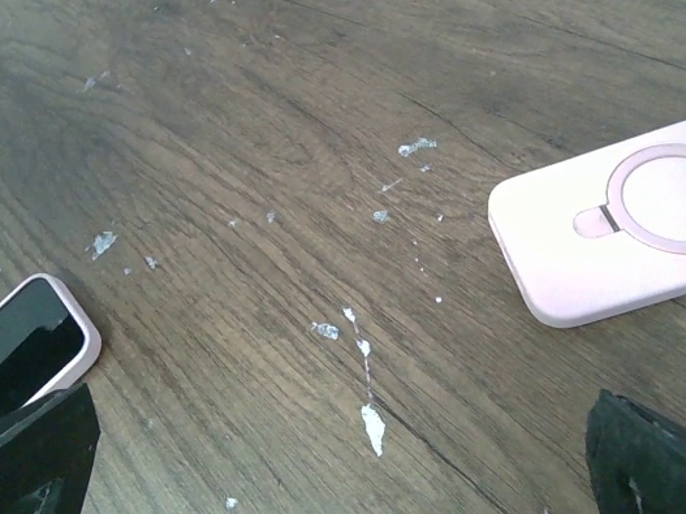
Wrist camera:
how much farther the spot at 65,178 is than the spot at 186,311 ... 7.8 centimeters
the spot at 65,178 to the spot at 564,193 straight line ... 31.9 centimeters
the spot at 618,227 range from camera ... 21.8 centimeters
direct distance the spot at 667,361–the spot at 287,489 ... 16.3 centimeters
